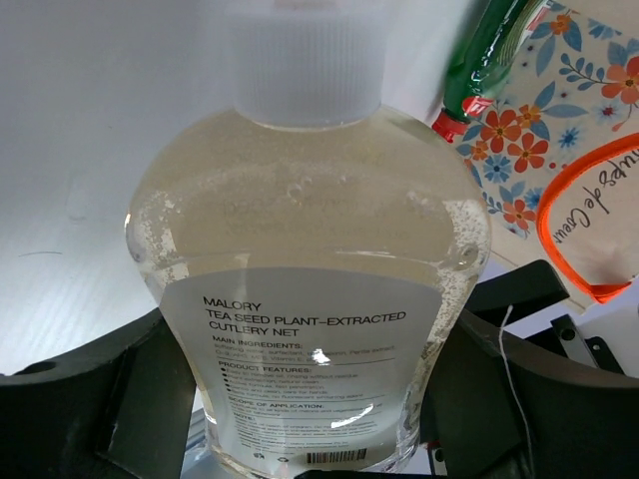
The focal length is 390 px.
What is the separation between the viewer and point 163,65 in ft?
0.441

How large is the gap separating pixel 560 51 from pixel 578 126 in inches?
2.98

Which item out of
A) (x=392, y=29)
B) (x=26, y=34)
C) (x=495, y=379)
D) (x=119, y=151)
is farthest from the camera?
(x=392, y=29)

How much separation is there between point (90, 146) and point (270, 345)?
0.317ft

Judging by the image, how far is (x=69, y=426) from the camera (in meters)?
0.060

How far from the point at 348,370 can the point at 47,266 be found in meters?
0.125

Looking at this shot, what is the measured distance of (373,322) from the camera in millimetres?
90

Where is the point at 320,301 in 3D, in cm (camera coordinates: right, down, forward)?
(0.0, 1.3, 8.5)

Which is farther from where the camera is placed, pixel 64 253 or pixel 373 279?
pixel 64 253

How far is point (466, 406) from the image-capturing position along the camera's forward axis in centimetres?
9.4

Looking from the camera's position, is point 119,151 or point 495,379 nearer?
point 495,379

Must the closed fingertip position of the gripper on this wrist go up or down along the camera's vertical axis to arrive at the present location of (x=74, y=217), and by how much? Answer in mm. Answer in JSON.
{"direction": "up", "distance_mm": 29}

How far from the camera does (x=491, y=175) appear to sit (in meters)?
0.452

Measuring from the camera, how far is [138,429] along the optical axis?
0.270ft

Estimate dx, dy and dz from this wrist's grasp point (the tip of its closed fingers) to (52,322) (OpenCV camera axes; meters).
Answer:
(-0.115, 0.015, 0.018)

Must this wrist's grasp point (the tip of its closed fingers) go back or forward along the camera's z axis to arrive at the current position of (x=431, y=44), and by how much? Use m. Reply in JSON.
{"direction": "forward", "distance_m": 0.143}

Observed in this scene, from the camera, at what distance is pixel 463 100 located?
0.349 meters

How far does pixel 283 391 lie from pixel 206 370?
0.021m

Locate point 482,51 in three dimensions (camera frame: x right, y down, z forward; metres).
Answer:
(0.131, -0.156, 0.313)

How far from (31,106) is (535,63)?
1.439 feet

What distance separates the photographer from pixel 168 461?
9.9 cm

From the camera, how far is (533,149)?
1.355 feet

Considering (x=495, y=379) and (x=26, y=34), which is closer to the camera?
(x=495, y=379)

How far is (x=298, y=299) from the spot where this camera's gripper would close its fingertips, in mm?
66

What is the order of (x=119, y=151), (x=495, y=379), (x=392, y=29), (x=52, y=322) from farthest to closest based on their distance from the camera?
(x=392, y=29) > (x=52, y=322) > (x=119, y=151) > (x=495, y=379)

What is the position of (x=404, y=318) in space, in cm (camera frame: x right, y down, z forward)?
(2.0, 1.8, 9.2)

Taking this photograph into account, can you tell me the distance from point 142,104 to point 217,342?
0.308ft
